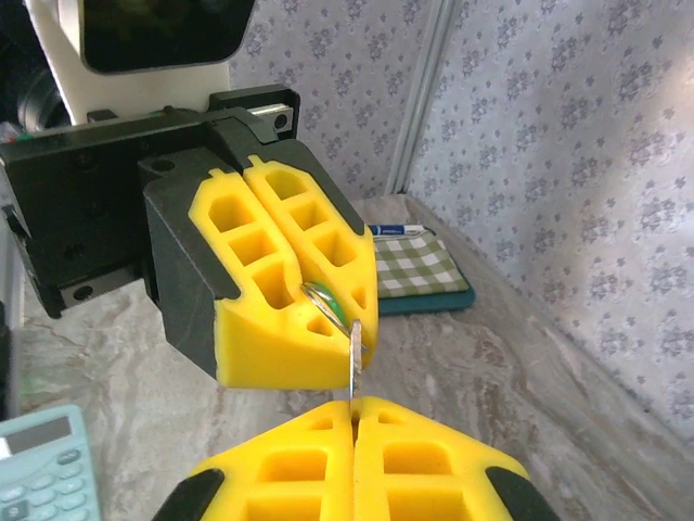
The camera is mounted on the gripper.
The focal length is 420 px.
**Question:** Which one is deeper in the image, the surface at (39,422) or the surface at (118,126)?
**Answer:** surface at (39,422)

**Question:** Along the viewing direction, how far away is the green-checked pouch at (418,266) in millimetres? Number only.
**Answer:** 740

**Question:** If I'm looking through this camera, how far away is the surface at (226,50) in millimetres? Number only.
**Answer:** 113

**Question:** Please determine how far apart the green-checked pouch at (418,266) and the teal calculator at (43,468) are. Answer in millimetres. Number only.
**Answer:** 565

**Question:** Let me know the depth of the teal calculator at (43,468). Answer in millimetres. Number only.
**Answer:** 385

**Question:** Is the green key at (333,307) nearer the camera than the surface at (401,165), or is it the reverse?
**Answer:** green key at (333,307)

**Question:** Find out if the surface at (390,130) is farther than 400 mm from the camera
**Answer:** Yes.

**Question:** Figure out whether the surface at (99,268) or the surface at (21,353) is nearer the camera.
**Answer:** surface at (99,268)

